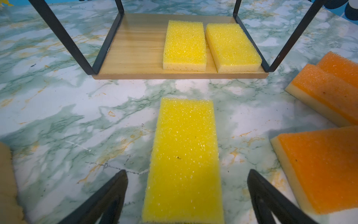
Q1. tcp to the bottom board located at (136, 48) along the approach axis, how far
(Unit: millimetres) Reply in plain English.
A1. The axial distance from the jaws to the bottom board located at (136, 48) is 190 millimetres.

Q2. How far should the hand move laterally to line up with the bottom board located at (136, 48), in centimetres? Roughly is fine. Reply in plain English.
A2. Measured sideways from the fingers, the position of the bottom board located at (136, 48) is 9 centimetres to the left.

